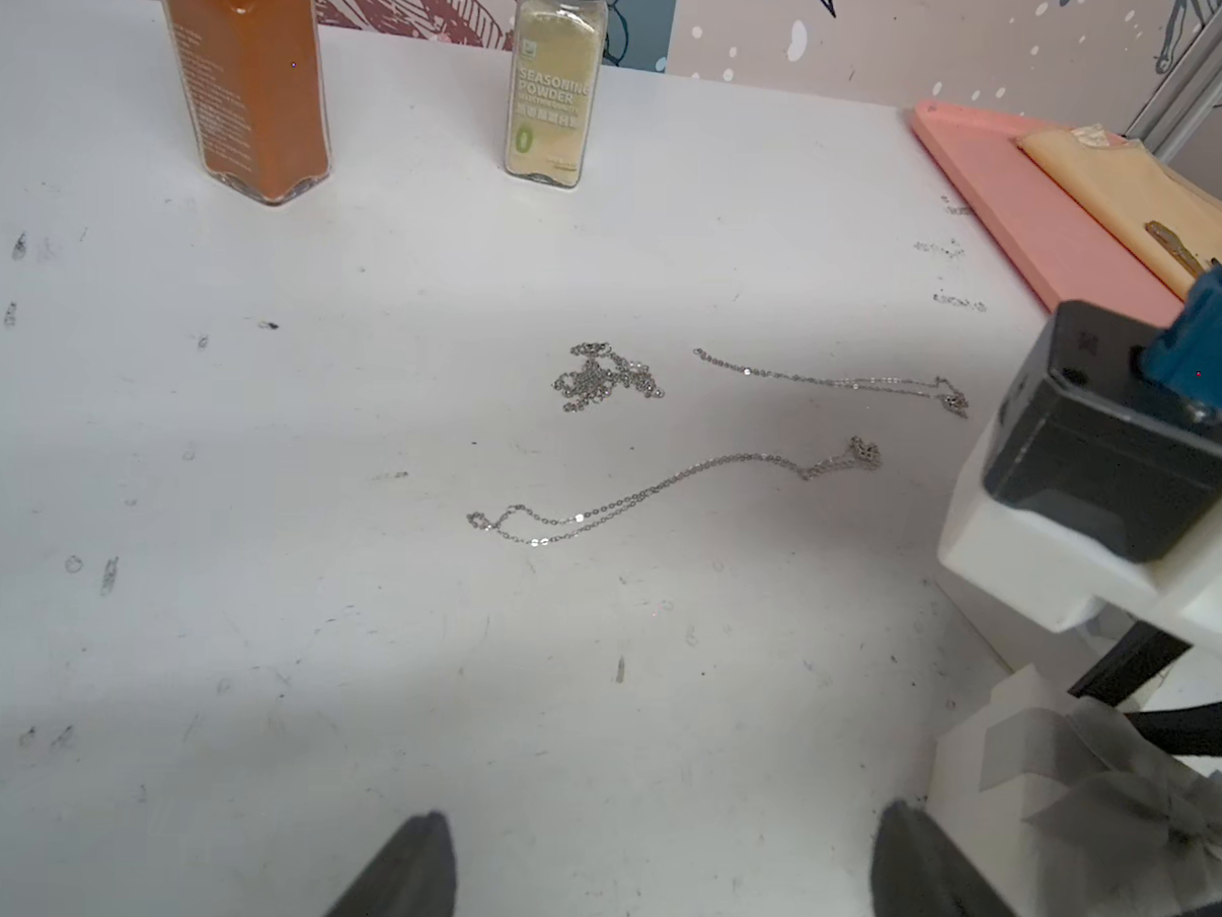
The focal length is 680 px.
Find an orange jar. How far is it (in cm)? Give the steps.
Pixel: (240, 61)
Edge pixels: (176, 53), (315, 20)
Apparent size = √((315 − 176)² + (53 − 20)²) = 143 px
True size ≈ 5.6 cm
Depth = focal length × true size / apparent size = 680 × 5.6 / 143 = 26.6 cm
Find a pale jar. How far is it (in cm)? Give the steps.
Pixel: (557, 70)
Edge pixels: (514, 49), (599, 62)
Apparent size = √((599 − 514)² + (62 − 49)²) = 86 px
True size ≈ 4.2 cm
Depth = focal length × true size / apparent size = 680 × 4.2 / 86 = 33.2 cm
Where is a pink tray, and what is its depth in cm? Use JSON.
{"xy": [1028, 220], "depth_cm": 51.6}
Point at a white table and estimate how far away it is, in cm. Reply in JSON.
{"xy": [112, 704], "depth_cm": 18.7}
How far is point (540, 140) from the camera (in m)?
0.37
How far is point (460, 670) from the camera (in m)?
0.22
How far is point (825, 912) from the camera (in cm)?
20.2
